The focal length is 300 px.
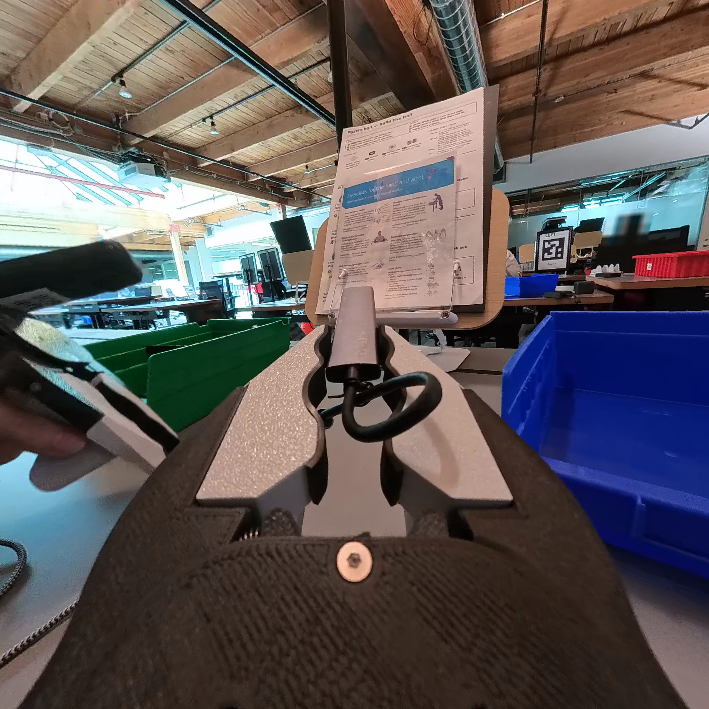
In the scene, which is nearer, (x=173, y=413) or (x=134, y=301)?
(x=173, y=413)

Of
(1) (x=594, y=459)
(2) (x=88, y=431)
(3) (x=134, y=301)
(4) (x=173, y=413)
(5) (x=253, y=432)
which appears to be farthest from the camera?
(3) (x=134, y=301)

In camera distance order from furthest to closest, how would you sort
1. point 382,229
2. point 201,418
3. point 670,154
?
point 670,154 > point 382,229 > point 201,418

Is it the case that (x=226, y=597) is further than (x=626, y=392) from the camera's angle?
No

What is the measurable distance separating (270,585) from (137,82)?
5.751m

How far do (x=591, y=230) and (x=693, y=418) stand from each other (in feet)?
17.423

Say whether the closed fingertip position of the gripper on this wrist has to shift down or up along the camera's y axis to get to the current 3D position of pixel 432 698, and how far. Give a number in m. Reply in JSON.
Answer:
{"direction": "down", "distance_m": 0.057}

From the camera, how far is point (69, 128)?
13.479 feet

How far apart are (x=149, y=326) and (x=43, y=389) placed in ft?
15.338

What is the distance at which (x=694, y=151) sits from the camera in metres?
4.858

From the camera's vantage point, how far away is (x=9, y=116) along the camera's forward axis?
360.7 cm

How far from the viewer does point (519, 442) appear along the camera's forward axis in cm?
7.6

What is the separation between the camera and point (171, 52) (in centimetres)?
332.0

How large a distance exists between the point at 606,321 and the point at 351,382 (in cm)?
39.3

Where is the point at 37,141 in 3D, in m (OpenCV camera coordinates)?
(-4.175, -2.802, 3.922)

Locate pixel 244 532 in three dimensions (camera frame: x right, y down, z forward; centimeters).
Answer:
(-2.2, 3.6, 6.1)

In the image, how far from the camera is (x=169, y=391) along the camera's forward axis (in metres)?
0.343

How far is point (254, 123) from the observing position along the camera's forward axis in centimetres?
490.6

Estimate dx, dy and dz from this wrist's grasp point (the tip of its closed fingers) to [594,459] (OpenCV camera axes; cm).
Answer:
(20.3, 10.3, 9.9)

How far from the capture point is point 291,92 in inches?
135.20

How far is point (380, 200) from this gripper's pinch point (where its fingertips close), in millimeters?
482

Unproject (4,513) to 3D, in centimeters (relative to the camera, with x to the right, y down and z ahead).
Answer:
(-29.1, 13.2, 24.7)

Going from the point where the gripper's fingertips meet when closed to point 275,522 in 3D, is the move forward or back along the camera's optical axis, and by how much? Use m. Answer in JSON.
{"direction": "back", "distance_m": 0.095}

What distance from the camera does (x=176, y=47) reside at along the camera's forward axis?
10.688 feet

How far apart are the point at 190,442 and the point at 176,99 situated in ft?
18.800

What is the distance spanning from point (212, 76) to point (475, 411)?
5269mm

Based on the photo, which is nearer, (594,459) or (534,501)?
(534,501)
